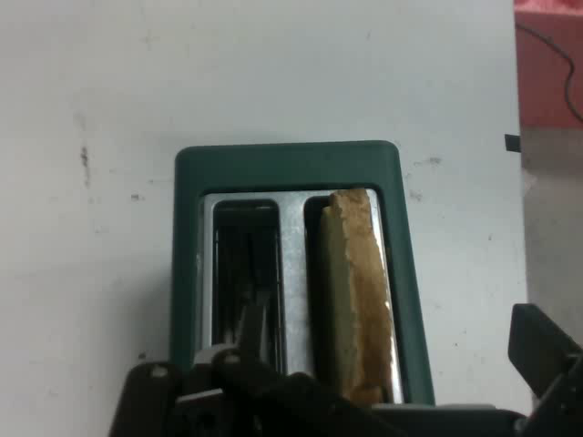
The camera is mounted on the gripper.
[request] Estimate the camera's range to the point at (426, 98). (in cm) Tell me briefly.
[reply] The depth of the point at (426, 98) is 53.1 cm.
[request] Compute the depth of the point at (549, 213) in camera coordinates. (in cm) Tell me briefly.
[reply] The point at (549, 213) sits 117.0 cm from the camera.
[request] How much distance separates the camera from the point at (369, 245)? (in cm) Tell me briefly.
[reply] The camera sees the point at (369, 245) at a depth of 24.2 cm.
